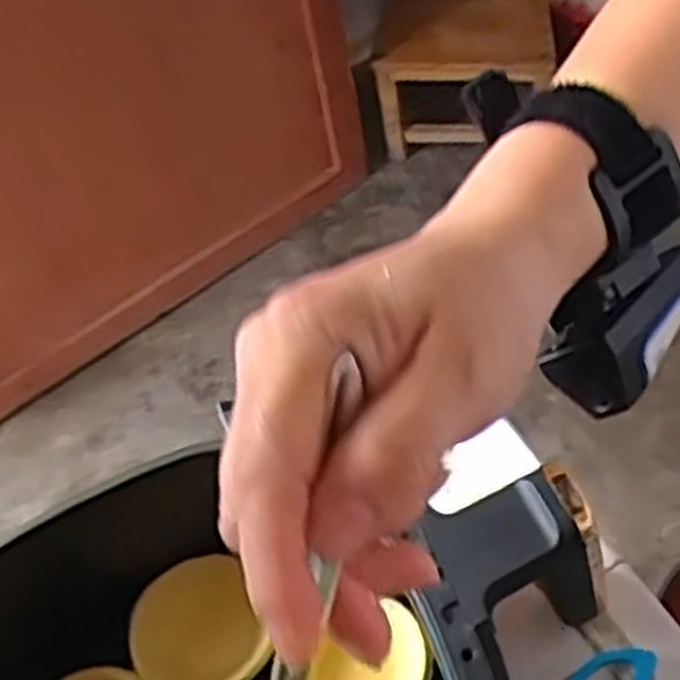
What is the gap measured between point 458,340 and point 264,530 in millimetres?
64

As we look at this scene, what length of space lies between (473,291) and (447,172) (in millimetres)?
1596

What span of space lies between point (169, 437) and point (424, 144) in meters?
0.686

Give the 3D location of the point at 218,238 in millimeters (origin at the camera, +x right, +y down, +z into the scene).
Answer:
(-186, -159, 1666)

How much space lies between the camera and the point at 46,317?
155.0cm

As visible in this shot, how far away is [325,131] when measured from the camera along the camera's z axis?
1.711m

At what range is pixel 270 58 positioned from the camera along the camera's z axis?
159.0cm

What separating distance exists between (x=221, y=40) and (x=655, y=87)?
130.3 centimetres

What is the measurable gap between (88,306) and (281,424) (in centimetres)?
140.9

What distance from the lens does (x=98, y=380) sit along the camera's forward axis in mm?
1600

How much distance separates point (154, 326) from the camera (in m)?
1.642

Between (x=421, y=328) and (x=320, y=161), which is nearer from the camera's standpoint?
(x=421, y=328)

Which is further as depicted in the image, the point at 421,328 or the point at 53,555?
the point at 53,555

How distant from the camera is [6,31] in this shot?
130.3 cm

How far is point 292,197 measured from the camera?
1711mm

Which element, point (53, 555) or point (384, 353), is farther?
point (53, 555)

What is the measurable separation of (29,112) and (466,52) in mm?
697

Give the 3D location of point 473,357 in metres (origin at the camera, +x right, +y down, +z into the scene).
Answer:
(0.033, 0.004, 0.237)

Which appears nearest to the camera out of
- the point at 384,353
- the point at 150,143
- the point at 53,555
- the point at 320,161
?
the point at 384,353

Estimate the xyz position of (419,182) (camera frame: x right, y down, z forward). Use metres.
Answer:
(0.144, -0.273, 1.763)

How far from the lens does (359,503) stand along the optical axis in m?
0.218

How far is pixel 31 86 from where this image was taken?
1371 millimetres

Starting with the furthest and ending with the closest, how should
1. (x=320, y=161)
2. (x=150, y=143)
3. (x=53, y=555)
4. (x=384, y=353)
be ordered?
1. (x=320, y=161)
2. (x=150, y=143)
3. (x=53, y=555)
4. (x=384, y=353)
